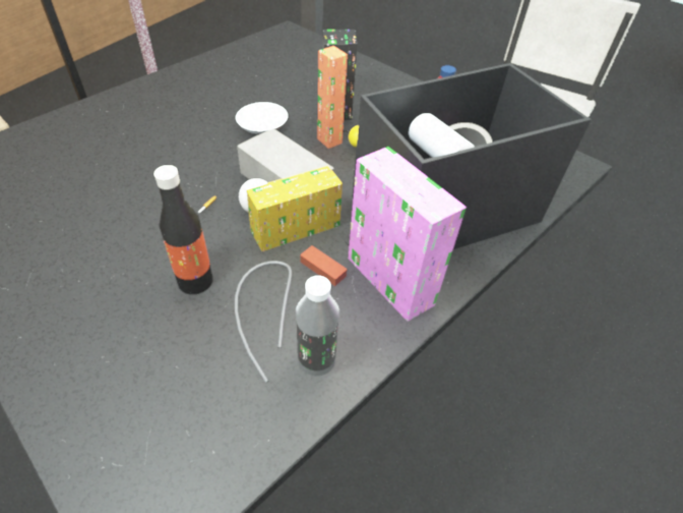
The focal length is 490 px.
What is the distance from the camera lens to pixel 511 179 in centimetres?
81.3

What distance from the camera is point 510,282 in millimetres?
2081

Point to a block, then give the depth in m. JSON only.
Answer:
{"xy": [323, 266], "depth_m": 0.824}

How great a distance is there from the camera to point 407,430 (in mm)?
1626

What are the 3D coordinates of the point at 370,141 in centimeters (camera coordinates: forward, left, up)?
(83.1, -4.8, 19.4)

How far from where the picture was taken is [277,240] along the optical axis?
86.4cm

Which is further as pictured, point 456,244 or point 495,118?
point 495,118

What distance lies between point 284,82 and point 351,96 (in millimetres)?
251

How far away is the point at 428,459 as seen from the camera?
1566 millimetres

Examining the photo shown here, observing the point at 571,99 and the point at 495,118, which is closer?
the point at 495,118

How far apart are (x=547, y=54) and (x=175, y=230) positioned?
204.7 cm

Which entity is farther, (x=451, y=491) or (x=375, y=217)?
(x=451, y=491)

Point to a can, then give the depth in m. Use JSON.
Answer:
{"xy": [436, 136], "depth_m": 0.805}

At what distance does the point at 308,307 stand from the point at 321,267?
21.9cm

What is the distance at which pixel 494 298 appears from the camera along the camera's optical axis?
6.623ft

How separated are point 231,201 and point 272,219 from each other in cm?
17.3

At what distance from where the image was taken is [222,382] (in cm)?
69.0

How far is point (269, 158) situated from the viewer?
3.080ft

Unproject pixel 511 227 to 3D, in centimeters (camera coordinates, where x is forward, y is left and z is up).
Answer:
(91.9, -31.0, 5.3)

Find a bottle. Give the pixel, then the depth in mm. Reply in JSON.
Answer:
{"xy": [317, 328], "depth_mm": 616}
